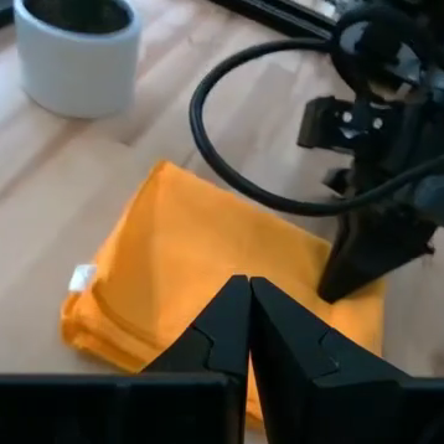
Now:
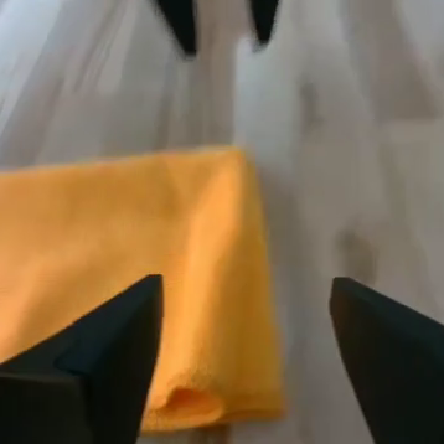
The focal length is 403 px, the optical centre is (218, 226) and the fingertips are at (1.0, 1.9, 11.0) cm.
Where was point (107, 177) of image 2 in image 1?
[285, 237]
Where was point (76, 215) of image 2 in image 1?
[257, 252]
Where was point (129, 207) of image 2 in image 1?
[294, 270]
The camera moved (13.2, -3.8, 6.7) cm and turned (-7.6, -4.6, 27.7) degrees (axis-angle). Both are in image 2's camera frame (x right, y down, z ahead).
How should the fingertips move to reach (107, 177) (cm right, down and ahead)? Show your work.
Match in image 1: (285, 237)
Lens distortion: small
With the camera's turn undone = (285, 237) rotated by (7.6, 4.6, -27.7) degrees = (303, 144)
Disparity in x = 303 - 107 = 196 px
Pixels from centre = 303 - 218 = 85 px
Depth = (focal length * move right - pixels from centre * move ahead) / disparity = (403 * 13.2 - 85 * 6.7) / 196 = (5319.6 - 569.5) / 196 = 4750.1 / 196 = 24.2 cm
Right of the camera = (x - centre x) * depth / focal length = (107 - 218) * 24.2 / 403 = -6.7 cm
Down from the camera = (y - centre y) * depth / focal length = (177 - 226) * 24.2 / 403 = -2.9 cm
From the fingertips = (right, down, depth) - fingertips = (-6.7, -2.9, 24.2) - (1.0, 1.9, 11.0) = (-7.7, -4.8, 13.2) cm
Between the fingers? no
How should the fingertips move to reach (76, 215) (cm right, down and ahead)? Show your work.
Match in image 1: (257, 252)
Lens distortion: small
With the camera's turn undone = (257, 252) rotated by (7.6, 4.6, -27.7) degrees = (284, 171)
Disparity in x = 284 - 76 = 208 px
Pixels from centre = 284 - 218 = 66 px
Depth = (focal length * move right - pixels from centre * move ahead) / disparity = (403 * 13.2 - 66 * 6.7) / 208 = (5319.6 - 442.2) / 208 = 4877.4 / 208 = 23.4 cm
Right of the camera = (x - centre x) * depth / focal length = (76 - 218) * 23.4 / 403 = -8.2 cm
Down from the camera = (y - centre y) * depth / focal length = (215 - 226) * 23.4 / 403 = -0.6 cm
From the fingertips = (right, down, depth) - fingertips = (-8.2, -0.6, 23.4) - (1.0, 1.9, 11.0) = (-9.2, -2.5, 12.4) cm
Between the fingers? no
